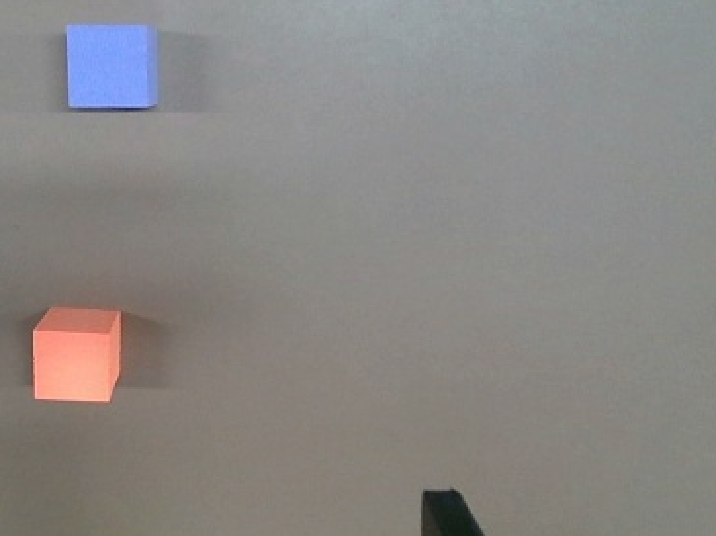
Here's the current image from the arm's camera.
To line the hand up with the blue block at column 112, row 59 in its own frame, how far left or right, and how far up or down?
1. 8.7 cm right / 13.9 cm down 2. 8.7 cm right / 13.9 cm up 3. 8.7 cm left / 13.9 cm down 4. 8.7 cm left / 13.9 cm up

4. 8.7 cm left / 13.9 cm up

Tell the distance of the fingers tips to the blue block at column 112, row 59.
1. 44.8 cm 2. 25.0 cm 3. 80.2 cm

1. 44.8 cm

